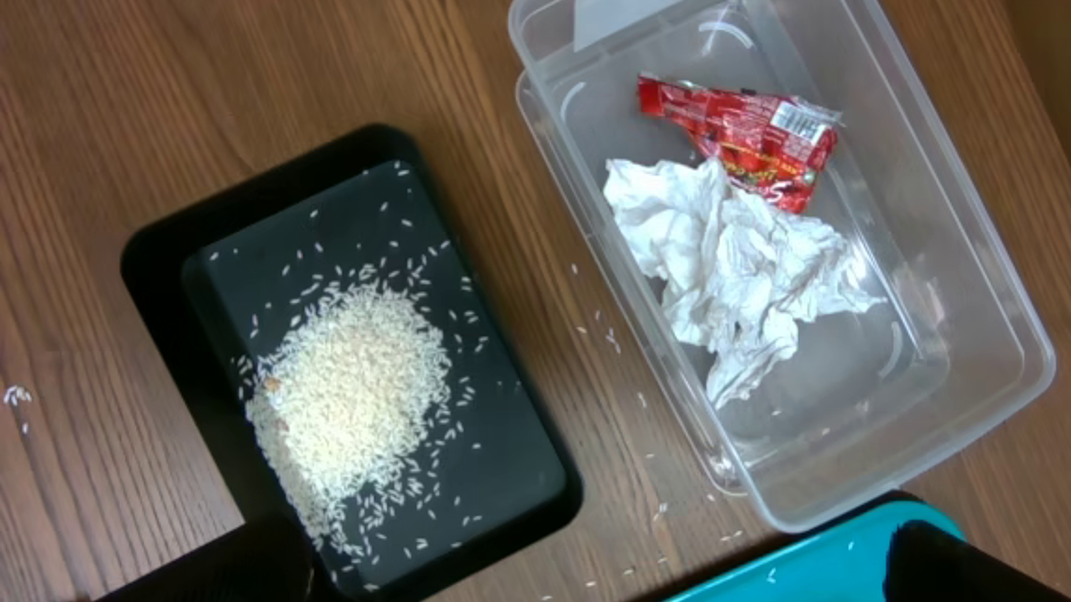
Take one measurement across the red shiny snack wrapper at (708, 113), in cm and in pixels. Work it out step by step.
Actual size ≈ 13.0 cm
Endpoints: (640, 82), (823, 167)
Apparent size = √((823 - 640)² + (167 - 82)²) = 202 px
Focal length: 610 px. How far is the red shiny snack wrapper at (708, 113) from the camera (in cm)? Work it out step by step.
Distance = focal length · actual size / apparent size = 610 · 13.0 / 202 = 39.3 cm
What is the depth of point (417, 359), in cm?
39.8
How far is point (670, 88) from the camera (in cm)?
38.4
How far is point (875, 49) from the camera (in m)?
0.336
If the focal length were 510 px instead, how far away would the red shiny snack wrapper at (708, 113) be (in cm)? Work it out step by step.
Distance = focal length · actual size / apparent size = 510 · 13.0 / 202 = 32.8 cm
